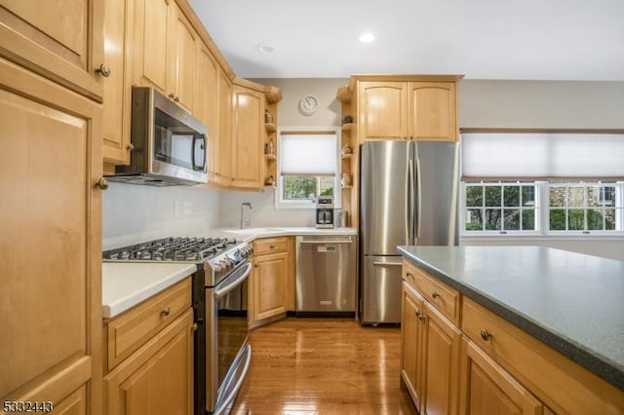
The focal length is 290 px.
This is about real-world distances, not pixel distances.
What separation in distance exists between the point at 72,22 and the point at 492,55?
11.8ft

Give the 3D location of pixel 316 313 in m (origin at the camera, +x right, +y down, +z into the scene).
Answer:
(0.05, 1.09, 3.04)

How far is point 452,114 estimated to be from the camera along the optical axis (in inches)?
121

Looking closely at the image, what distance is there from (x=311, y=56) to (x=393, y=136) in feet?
3.94

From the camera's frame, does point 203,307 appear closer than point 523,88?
Yes

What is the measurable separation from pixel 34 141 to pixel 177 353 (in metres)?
0.98

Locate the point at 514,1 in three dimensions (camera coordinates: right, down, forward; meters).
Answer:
(1.57, -1.60, 2.29)

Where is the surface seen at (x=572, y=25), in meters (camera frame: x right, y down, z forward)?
(2.30, -1.60, 2.59)

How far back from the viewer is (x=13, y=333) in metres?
0.58

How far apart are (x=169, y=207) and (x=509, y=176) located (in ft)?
12.4

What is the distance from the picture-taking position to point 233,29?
104 inches

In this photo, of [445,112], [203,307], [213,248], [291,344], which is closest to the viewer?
[203,307]

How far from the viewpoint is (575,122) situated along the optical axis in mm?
3600

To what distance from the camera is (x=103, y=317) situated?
2.73ft

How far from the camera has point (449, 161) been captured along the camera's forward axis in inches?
113

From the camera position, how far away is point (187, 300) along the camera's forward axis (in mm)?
1334

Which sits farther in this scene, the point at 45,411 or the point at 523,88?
the point at 523,88

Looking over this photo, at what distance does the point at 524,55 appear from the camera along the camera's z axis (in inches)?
121

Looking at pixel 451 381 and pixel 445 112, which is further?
pixel 445 112

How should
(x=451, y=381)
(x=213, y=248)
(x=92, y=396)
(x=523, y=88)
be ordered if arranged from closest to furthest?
1. (x=92, y=396)
2. (x=451, y=381)
3. (x=213, y=248)
4. (x=523, y=88)

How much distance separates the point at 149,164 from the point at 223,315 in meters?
0.88

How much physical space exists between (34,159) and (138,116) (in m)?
0.90

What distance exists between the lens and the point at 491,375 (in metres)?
0.91
